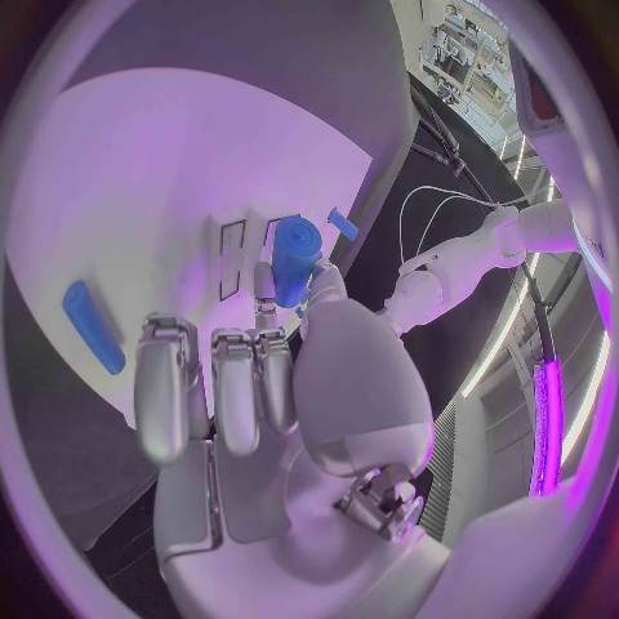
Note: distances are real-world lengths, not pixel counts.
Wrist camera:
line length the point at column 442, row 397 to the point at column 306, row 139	135 centimetres.
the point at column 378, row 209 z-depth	56 centimetres.
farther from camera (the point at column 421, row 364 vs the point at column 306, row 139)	The point at column 421, row 364.
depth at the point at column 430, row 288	26 centimetres.
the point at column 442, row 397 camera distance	89 centimetres.
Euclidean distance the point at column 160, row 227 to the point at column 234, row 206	5 centimetres.
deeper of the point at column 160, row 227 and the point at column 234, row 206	The point at column 234, row 206.
